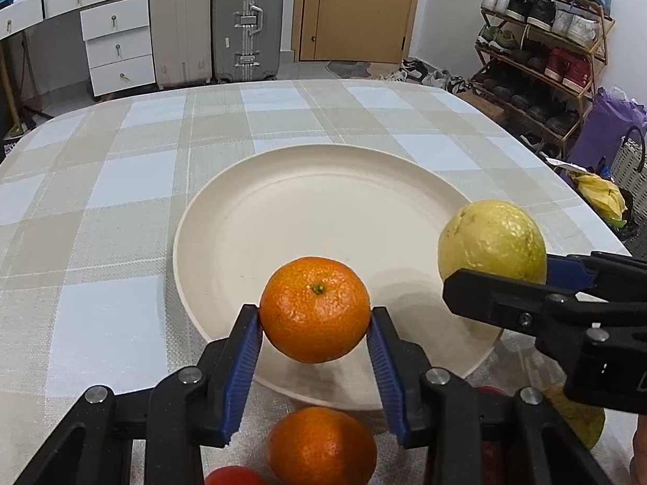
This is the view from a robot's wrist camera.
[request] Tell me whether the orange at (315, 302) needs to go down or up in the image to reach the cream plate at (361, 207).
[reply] up
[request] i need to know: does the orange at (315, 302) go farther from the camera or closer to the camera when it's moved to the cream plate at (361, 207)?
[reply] farther
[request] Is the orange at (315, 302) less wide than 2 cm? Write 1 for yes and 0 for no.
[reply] 0
